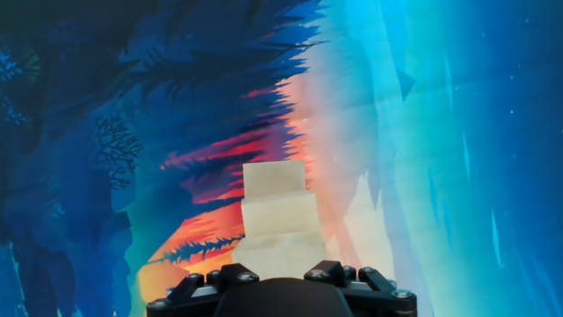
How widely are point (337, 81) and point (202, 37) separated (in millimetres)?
155

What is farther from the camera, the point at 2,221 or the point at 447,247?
the point at 447,247

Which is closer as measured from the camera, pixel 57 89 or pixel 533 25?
pixel 57 89

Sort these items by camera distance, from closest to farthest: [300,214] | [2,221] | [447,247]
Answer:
[300,214] → [2,221] → [447,247]

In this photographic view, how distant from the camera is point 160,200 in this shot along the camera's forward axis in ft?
1.41

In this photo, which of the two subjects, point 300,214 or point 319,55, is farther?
point 319,55

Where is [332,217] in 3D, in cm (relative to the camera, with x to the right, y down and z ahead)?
(5.7, 6.5, 44.7)

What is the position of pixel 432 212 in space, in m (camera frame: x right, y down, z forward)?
(0.172, 0.062, 0.458)

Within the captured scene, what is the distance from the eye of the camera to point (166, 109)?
17.04 inches

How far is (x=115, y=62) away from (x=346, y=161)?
0.27 m

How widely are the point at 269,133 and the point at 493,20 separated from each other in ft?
0.97

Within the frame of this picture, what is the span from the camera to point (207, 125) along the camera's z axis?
0.44 meters

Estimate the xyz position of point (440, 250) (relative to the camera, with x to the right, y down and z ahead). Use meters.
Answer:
(0.181, 0.104, 0.457)

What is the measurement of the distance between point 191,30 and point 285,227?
247 millimetres

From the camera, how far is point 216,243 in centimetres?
43.3

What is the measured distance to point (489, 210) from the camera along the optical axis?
465 millimetres

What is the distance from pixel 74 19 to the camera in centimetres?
42.8

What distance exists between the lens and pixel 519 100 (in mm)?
475

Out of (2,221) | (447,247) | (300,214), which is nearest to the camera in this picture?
(300,214)

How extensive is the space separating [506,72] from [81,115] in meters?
0.48

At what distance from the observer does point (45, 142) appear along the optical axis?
420 mm

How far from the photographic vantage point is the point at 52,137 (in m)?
0.42

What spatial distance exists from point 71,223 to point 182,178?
120 mm
